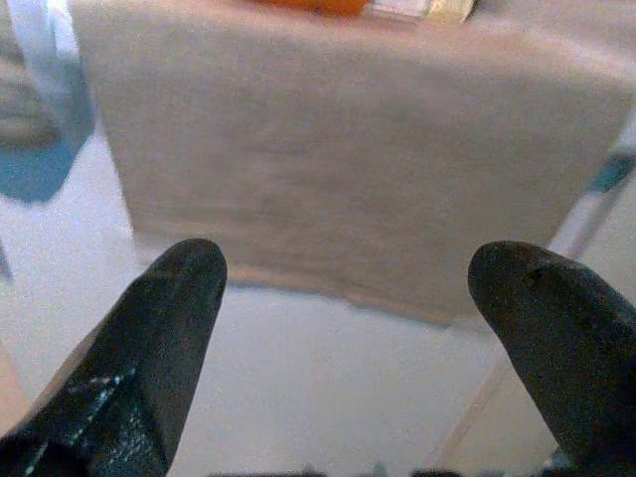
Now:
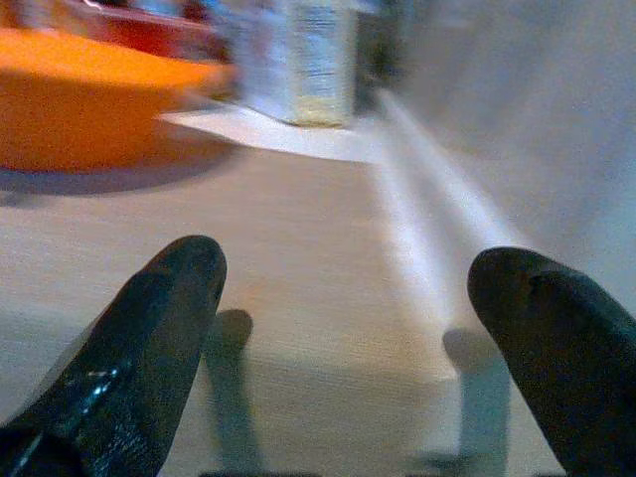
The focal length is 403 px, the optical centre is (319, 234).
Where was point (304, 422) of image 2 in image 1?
[531, 148]
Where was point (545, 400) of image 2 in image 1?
on the gripper
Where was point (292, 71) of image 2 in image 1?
out of view
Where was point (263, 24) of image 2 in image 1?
out of view
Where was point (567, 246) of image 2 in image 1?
out of view
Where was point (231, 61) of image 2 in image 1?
out of view
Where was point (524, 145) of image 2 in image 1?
out of view
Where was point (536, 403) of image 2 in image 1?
on the gripper
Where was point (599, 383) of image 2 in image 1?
on the gripper
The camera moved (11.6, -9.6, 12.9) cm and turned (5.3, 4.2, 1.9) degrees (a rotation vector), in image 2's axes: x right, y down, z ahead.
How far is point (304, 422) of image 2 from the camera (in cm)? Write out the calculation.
In image 1: (531, 148)
Lens distortion: small
With the camera's turn undone = (531, 148) rotated by (-5.3, -4.2, -1.9) degrees = (490, 182)
Shift in y = 182 − 422 = -240 px
Pixels from centre = 182 − 234 = -52 px
Depth = (focal length × move down − pixels from centre × move ahead) ÷ shift = (403 × (-9.6) − (-52) × 12.9) ÷ (-240) = (-3868.8 − (-670.8)) ÷ (-240) = -3198 ÷ (-240) = 13.3 cm
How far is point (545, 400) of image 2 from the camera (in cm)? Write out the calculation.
In image 1: it moves with the camera, so can't triangulate
Depth ≈ 7.7 cm
